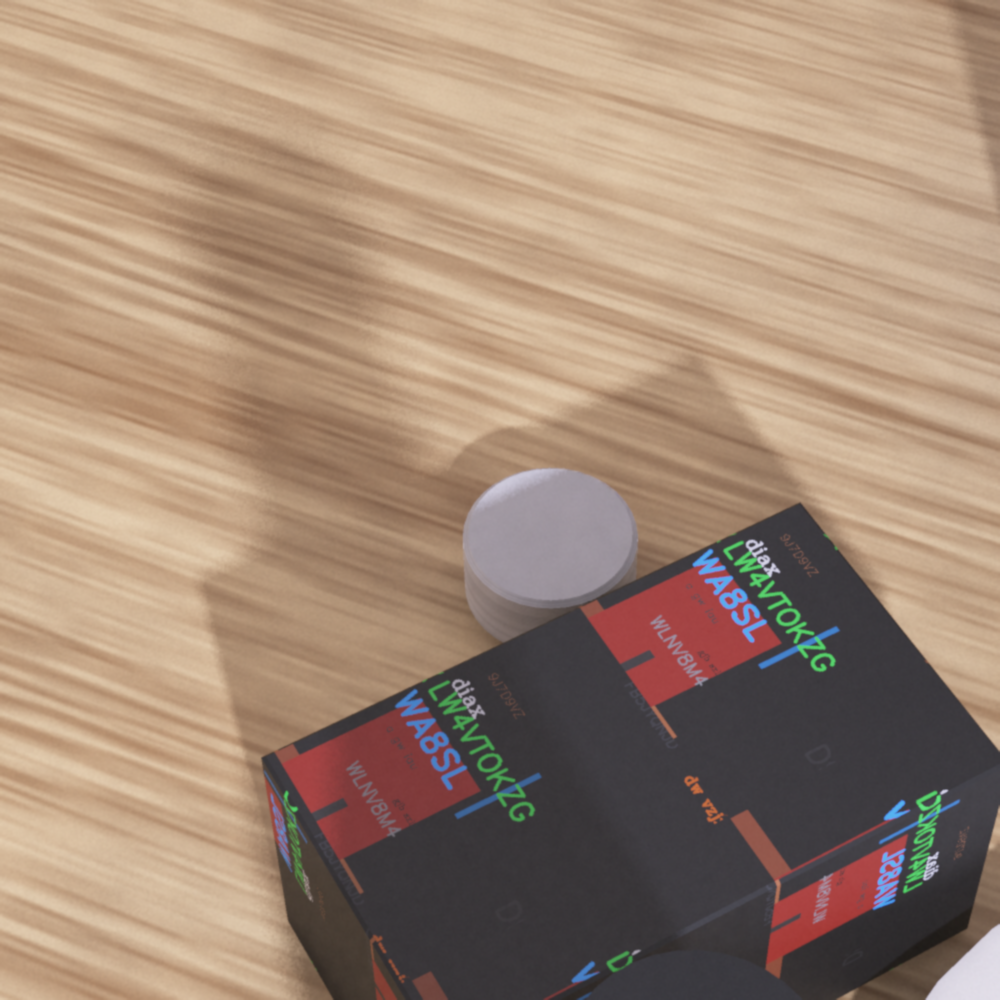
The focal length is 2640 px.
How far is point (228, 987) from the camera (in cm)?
55.2
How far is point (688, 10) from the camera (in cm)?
73.1
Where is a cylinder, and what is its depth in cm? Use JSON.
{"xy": [545, 548], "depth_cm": 59.4}
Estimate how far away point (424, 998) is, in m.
0.47
